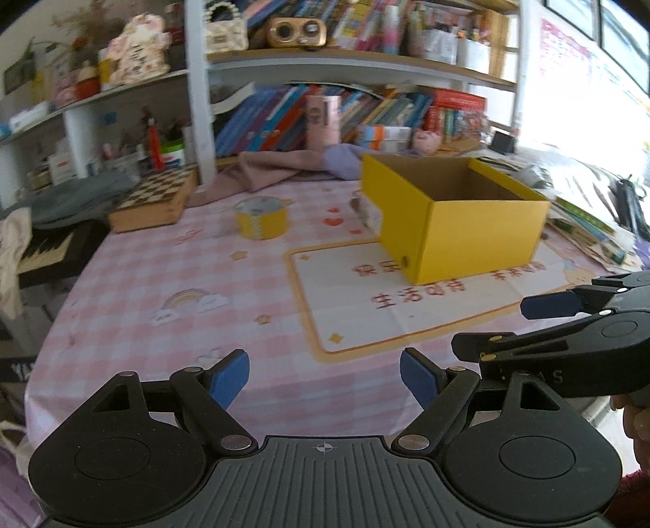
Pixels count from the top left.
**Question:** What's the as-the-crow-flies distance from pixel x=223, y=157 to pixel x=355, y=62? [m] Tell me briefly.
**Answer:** Roughly 0.470 m.

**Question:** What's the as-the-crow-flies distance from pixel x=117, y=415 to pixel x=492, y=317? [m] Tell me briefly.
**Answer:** Roughly 0.389 m.

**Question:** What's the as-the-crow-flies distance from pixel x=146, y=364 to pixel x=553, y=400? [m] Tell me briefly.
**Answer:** Roughly 0.340 m.

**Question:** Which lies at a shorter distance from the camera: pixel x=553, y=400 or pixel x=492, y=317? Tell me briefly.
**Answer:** Pixel x=553, y=400, it seems.

